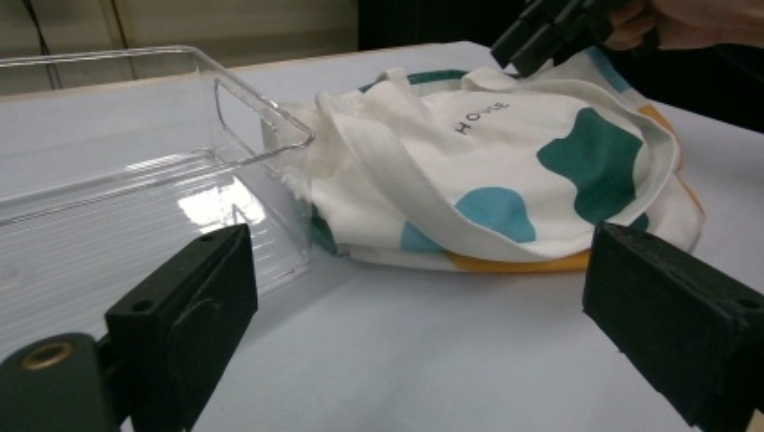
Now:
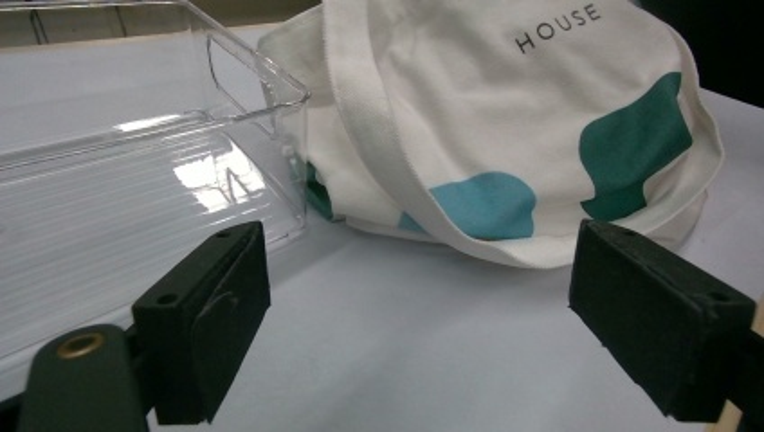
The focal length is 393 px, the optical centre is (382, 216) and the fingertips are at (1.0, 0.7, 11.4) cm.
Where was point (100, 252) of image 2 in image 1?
[109, 292]
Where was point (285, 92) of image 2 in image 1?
[290, 134]
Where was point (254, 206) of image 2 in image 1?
[260, 242]
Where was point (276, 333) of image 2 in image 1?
[282, 369]
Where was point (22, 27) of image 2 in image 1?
[37, 72]
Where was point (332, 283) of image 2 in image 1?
[337, 315]
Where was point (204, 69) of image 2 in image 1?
[211, 110]
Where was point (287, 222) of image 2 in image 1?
[292, 258]
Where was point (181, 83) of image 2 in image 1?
[189, 123]
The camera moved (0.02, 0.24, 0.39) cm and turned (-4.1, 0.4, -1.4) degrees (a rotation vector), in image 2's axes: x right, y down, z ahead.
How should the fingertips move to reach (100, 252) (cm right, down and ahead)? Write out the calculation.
Match in image 1: (109, 292)
Lens distortion: small
Without the rotation = (109, 292) rotated by (4.1, -0.4, 1.4) degrees = (106, 257)
Disparity in x = 106 - 100 = 6 px, too small to triangulate
Depth by eye: about 16.8 cm
Right of the camera: about -12.2 cm
Down from the camera: about 1.6 cm
From the fingertips = (right, down, depth) - fingertips = (-12.2, 1.6, 16.8) - (1.0, 0.7, 11.4) = (-13.2, 0.9, 5.4) cm
Would closing now pinch that exact spot? no
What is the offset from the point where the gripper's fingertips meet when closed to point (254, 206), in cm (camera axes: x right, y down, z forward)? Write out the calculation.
Match in image 1: (260, 242)
Lens distortion: small
Without the rotation = (260, 242) rotated by (4.1, -0.4, 1.4) degrees = (257, 211)
Disparity in y = 211 - 206 = 5 px, too small to triangulate
Depth by eye: about 19.0 cm
Right of the camera = (x - centre x) * depth / focal length = (254 - 382) * 19.0 / 393 = -6.2 cm
Down from the camera = (y - centre y) * depth / focal length = (206 - 216) * 19.0 / 393 = -0.5 cm
From the fingertips = (right, down, depth) - fingertips = (-6.2, -0.5, 19.0) - (1.0, 0.7, 11.4) = (-7.2, -1.2, 7.6) cm
Would closing now pinch that exact spot? no
